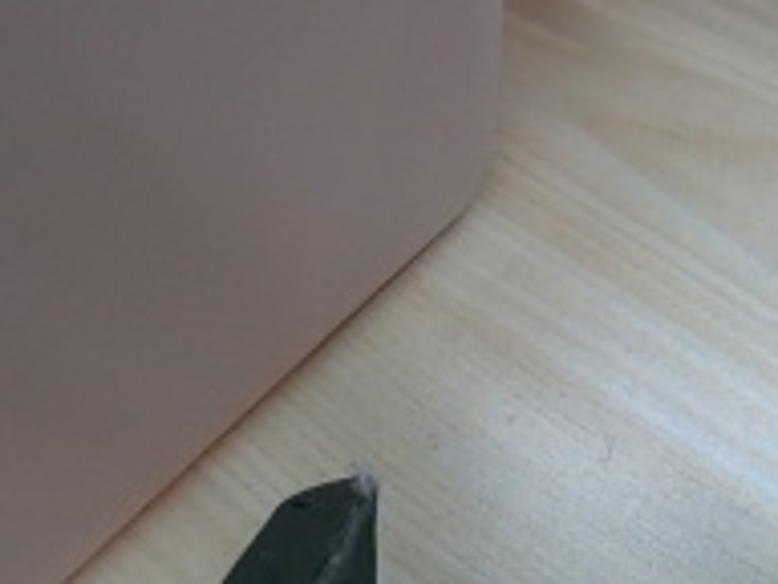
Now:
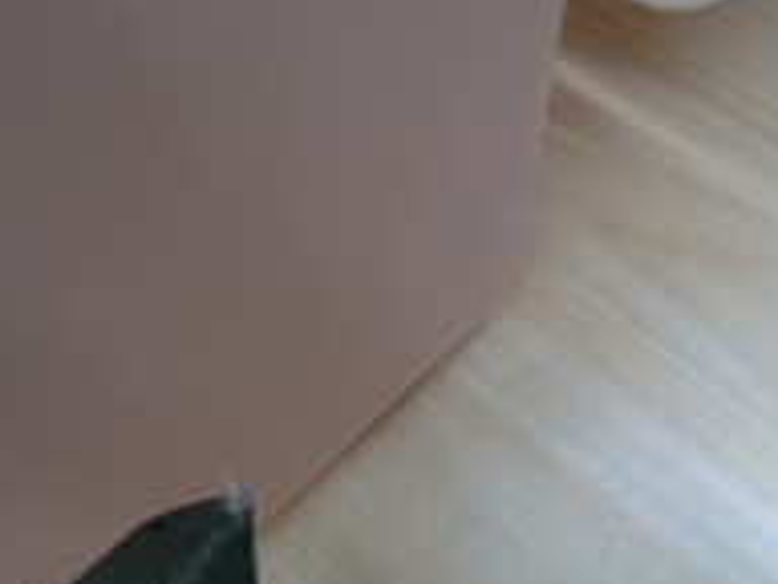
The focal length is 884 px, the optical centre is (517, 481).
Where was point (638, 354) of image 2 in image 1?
[632, 247]
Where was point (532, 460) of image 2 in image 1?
[518, 362]
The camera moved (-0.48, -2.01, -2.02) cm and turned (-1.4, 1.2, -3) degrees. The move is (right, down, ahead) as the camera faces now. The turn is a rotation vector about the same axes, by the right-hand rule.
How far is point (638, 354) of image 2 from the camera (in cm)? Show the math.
Match in image 1: (632, 247)
Lens distortion: small
Corrected for the turn = (632, 247) rotated by (1.4, -1.2, 3) degrees = (627, 230)
Shift in y = 230 - 354 = -124 px
Pixels from centre = 230 - 481 = -251 px
Depth = (focal length · move down - pixels from centre · move ahead) / shift = (884 · (-2.01) - (-251) · (-2.02)) / (-124) = (-1776.84 - 507.02) / (-124) = -2283.86 / (-124) = 18.4 cm
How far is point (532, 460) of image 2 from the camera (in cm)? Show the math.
Match in image 1: (518, 362)
Lens distortion: small
Corrected for the turn = (518, 362) rotated by (1.4, -1.2, 3) degrees = (506, 340)
Shift in y = 340 - 460 = -120 px
Pixels from centre = 340 - 481 = -141 px
Depth = (focal length · move down - pixels from centre · move ahead) / shift = (884 · (-2.01) - (-141) · (-2.02)) / (-120) = (-1776.84 - 284.82) / (-120) = -2061.66 / (-120) = 17.2 cm
